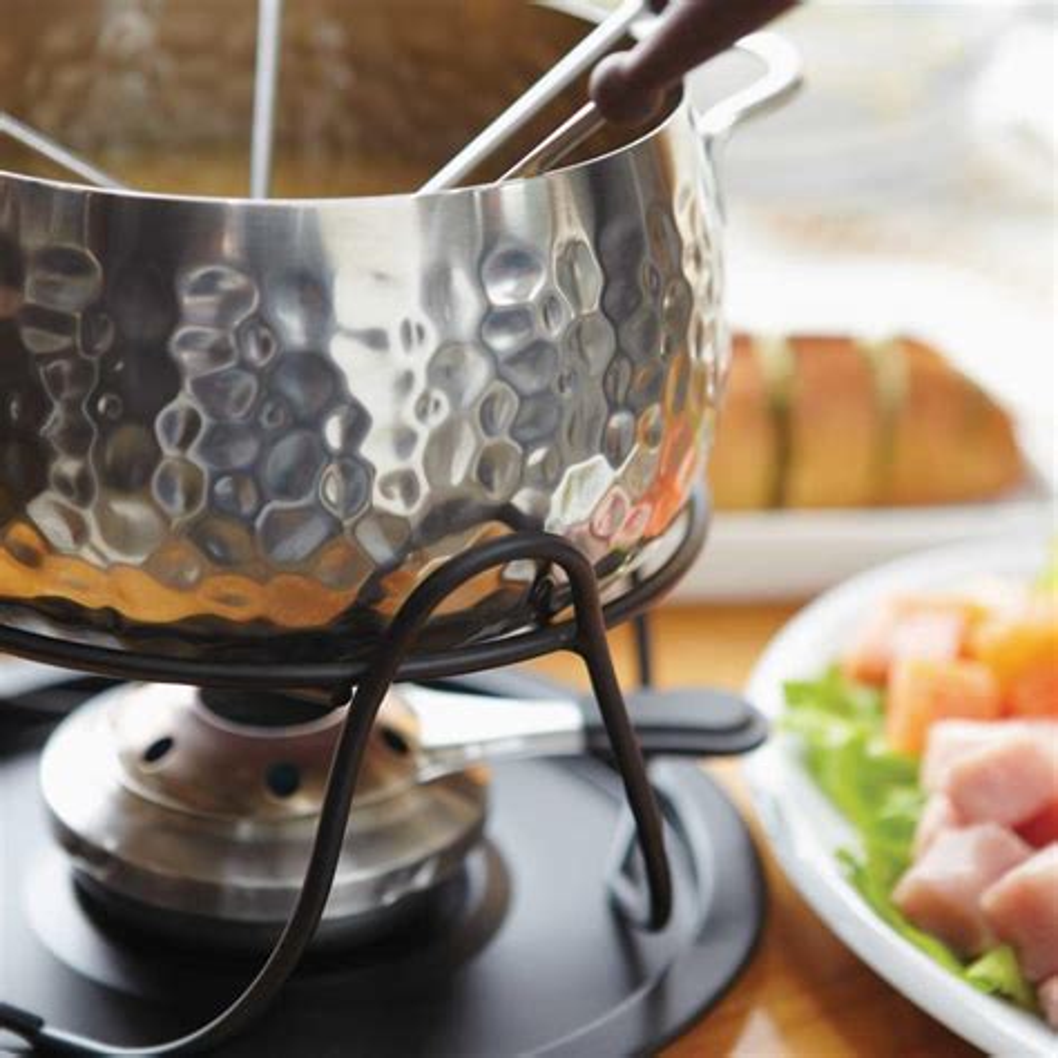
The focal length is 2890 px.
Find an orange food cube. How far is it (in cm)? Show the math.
Position in the image: (907, 637)
Edge pixels: (842, 666), (972, 608)
Size in pixels = √((972 - 842)² + (666 - 608)²) = 142 px
Real size ≈ 3.9 cm
Distance = focal length · real size / size in pixels = 2890 · 3.9 / 142 = 79.4 cm
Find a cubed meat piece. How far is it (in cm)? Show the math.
Position in the image: (958, 885)
Edge pixels: (925, 929), (998, 826)
Size in pixels = √((998 - 925)² + (929 - 826)²) = 126 px
Real size ≈ 3.0 cm
Distance = focal length · real size / size in pixels = 2890 · 3.0 / 126 = 68.8 cm
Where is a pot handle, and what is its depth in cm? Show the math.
Position in the image: (755, 92)
Edge pixels: (706, 150), (791, 45)
Size in pixels = √((791 - 706)² + (150 - 45)²) = 135 px
Real size ≈ 3.0 cm
Distance = focal length · real size / size in pixels = 2890 · 3.0 / 135 = 64.2 cm
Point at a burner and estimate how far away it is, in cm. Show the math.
Position in the image: (246, 815)
Edge pixels: (45, 789), (469, 847)
Size in pixels = √((469 - 45)² + (847 - 789)²) = 428 px
Real size ≈ 9.8 cm
Distance = focal length · real size / size in pixels = 2890 · 9.8 / 428 = 66.2 cm
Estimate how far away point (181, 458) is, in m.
0.56
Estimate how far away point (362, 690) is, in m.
0.58
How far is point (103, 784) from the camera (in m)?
0.67
